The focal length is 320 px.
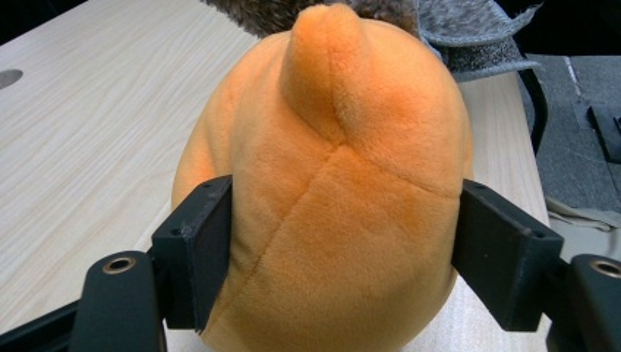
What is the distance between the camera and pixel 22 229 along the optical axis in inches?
8.09

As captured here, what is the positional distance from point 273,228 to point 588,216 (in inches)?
12.99

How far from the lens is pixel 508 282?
6.5cm

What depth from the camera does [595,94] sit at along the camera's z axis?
124.7 centimetres

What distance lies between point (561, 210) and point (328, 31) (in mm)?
327

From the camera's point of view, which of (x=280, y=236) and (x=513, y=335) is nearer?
(x=280, y=236)

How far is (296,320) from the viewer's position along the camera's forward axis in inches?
2.93

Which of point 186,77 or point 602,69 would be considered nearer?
point 186,77

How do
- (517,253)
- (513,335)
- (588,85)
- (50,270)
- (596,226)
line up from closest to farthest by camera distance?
(517,253) → (513,335) → (50,270) → (596,226) → (588,85)

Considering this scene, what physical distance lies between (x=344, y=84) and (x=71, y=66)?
414mm

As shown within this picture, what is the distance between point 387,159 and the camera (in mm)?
70

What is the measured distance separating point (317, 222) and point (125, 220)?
7.02 inches

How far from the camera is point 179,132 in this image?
0.851 feet

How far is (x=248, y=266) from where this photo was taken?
0.260ft

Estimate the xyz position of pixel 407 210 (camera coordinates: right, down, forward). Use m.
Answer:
(0.022, 0.008, 0.072)

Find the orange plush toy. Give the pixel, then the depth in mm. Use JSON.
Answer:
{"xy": [330, 192], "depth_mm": 72}

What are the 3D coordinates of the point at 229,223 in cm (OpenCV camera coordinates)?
(-2.1, 1.2, 8.3)

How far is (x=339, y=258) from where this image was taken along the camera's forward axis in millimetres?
73
